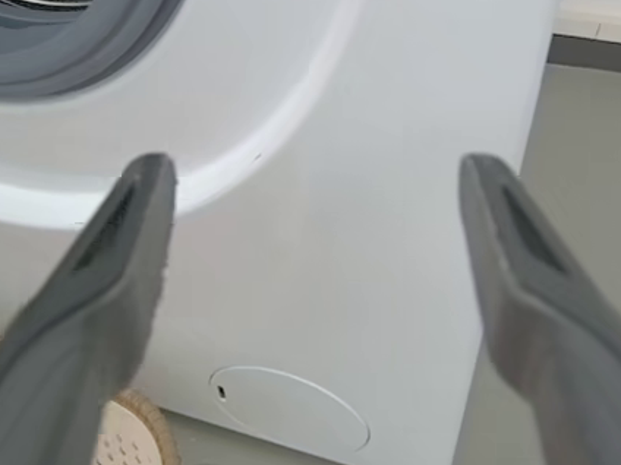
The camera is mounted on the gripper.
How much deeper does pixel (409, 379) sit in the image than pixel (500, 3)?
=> Around 20.0 cm, I think.
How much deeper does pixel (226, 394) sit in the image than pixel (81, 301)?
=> Around 44.8 cm, I think.
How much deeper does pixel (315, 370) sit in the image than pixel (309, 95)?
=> Around 16.6 cm, I think.
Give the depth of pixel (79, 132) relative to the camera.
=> Roughly 39.4 cm.
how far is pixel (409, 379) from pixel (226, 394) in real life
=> About 15.2 cm, straight-line.
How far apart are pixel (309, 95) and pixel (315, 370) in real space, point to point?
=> They're about 21.9 cm apart.
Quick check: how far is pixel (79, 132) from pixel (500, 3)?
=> About 24.9 cm.
